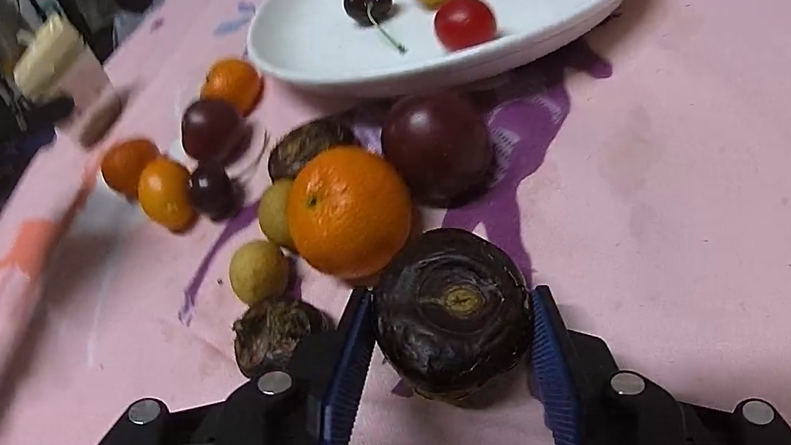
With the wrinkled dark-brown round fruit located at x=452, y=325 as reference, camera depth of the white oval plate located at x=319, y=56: farther.
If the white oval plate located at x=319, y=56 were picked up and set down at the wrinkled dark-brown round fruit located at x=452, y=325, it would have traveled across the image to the right.
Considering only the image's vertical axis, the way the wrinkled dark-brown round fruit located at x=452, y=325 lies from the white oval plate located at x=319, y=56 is down.
